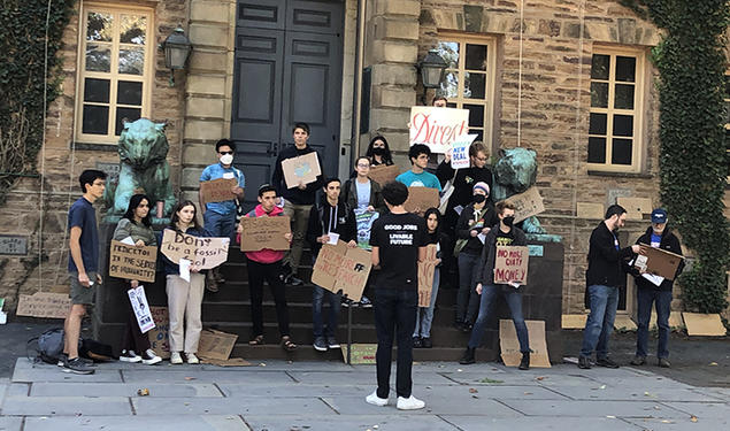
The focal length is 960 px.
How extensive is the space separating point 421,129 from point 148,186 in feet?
12.5

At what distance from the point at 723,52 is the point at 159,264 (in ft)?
31.7

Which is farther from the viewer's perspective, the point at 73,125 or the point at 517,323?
the point at 73,125

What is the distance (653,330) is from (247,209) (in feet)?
21.0

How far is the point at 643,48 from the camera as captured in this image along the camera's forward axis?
1536 cm

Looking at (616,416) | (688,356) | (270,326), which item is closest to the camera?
(616,416)

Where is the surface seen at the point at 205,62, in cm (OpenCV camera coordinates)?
(-220, -210, 1327)

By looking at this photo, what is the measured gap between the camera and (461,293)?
37.4 feet

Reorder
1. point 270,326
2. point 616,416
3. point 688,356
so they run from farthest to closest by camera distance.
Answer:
point 688,356, point 270,326, point 616,416

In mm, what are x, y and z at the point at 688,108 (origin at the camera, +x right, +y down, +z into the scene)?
(5052, -1672, 15070)

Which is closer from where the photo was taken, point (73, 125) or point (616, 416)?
point (616, 416)

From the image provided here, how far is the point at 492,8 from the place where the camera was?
48.1 ft

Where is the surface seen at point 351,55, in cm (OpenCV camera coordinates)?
(-21, -240, 1446)

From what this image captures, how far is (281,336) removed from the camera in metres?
10.7

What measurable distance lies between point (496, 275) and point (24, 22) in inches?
281

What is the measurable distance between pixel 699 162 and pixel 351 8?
19.4 ft

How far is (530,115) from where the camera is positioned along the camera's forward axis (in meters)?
14.7

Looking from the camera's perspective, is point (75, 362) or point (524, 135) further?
point (524, 135)

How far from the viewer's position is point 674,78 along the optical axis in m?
15.1

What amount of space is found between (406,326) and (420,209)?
3307 mm

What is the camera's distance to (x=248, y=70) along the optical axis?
14.1m

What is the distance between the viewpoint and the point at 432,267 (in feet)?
35.7

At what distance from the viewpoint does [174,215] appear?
1041cm
